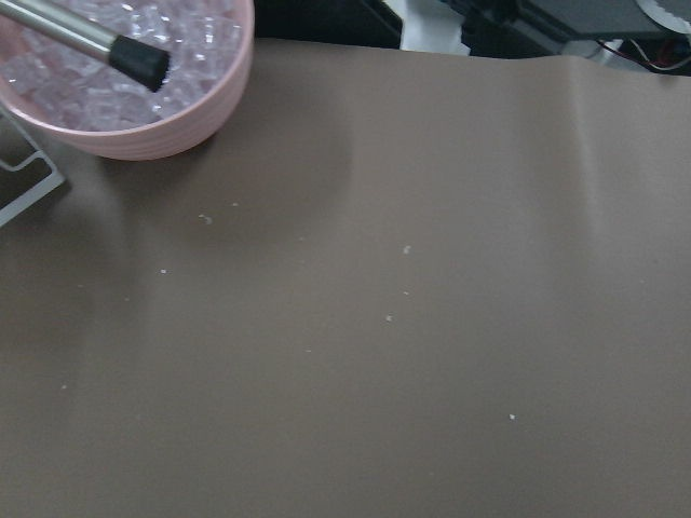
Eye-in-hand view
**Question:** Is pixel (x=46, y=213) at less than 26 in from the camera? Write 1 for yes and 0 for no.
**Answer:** 1

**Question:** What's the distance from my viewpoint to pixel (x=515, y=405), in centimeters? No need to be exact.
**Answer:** Approx. 37 cm

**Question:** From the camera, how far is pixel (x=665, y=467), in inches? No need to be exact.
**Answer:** Approx. 14 in

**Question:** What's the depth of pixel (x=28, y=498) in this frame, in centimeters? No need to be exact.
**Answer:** Approx. 34 cm

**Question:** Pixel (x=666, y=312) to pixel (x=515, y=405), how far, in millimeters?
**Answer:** Approx. 148 mm

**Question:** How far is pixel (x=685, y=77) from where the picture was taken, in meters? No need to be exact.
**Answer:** Approx. 0.48 m

